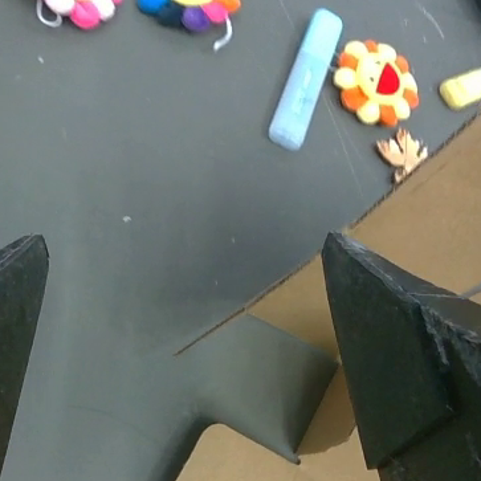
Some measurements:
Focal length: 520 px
To move the paper box at pixel [473, 212] toward the frame edge it is already nearest, should the wrist yaw right or left?
left

If the image centre were the origin and the x-axis pointed left, would the paper box at pixel [473, 212]'s x value be positive or negative?
negative

Which way, leftward or rightward in the camera's view, must the light blue marker at pixel [294, 113] be slid to knock into the yellow marker at pixel [480, 84]?
rightward

Pushing the light blue marker at pixel [294, 113] in a straight line until it touches the yellow marker at pixel [480, 84]: which way does the light blue marker at pixel [294, 113] travel in the camera's view, left or right?
right

